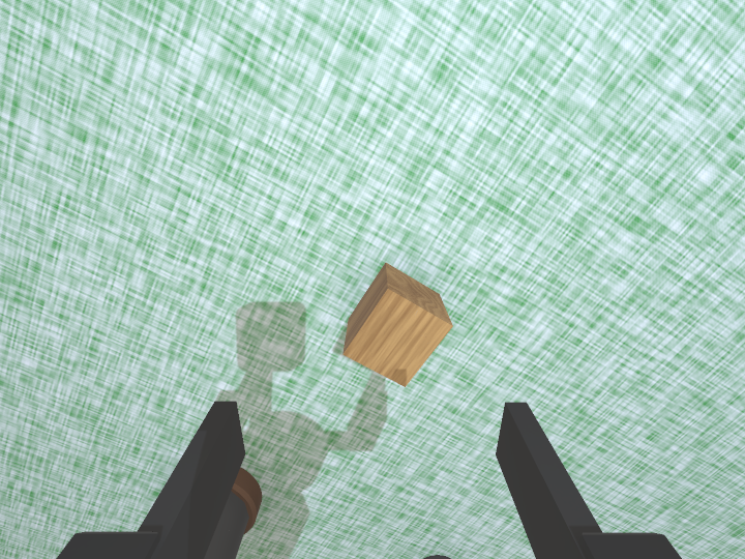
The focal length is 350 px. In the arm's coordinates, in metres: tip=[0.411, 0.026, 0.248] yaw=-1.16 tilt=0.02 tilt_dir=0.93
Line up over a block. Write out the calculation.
Block: at (396, 325)
Going straight down, the gripper lands at: (373, 267)
Error right in the picture ~ 0.016 m
Error up in the picture ~ -0.021 m
Picture right, in the arm's axes = (cos(yaw), sin(yaw)) = (cos(-1.16), sin(-1.16)) = (0.399, -0.917)
Picture up, in the arm's axes = (-sin(yaw), cos(yaw)) = (0.917, 0.399)
Move = error right * picture right + error up * picture up = 0.016 * (0.399, -0.917) + (-0.021) * (0.917, 0.399) = (-0.013, -0.023) m
Goal = tip + move = (0.411, 0.026) + (-0.013, -0.023) = (0.398, 0.003) m
Length of the move = sqrt((-0.013)**2 + (-0.023)**2) = 0.026 m
Lined up already (within 0.02 m)? 0.026 >= 0.02, so no
